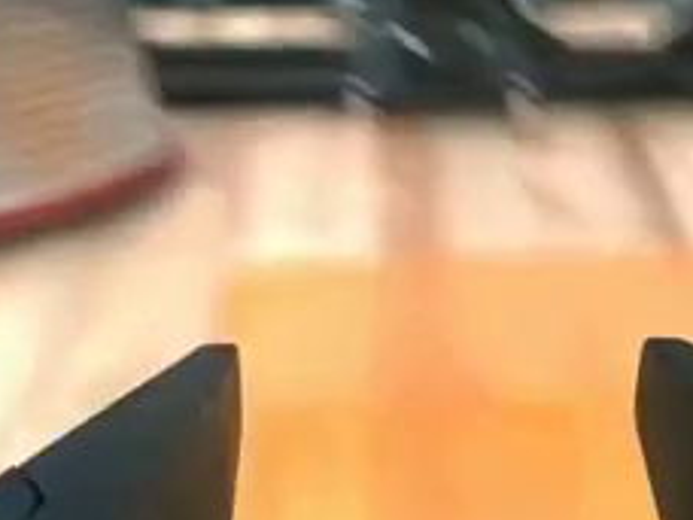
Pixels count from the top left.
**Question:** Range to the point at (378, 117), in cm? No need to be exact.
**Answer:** 67 cm

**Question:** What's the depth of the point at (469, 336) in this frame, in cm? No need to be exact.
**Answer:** 43 cm

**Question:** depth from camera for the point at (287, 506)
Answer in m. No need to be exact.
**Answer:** 0.38 m

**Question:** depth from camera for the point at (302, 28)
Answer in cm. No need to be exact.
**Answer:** 78 cm

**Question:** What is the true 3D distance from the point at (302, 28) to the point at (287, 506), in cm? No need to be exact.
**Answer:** 49 cm

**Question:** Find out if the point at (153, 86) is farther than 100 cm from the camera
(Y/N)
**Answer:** N

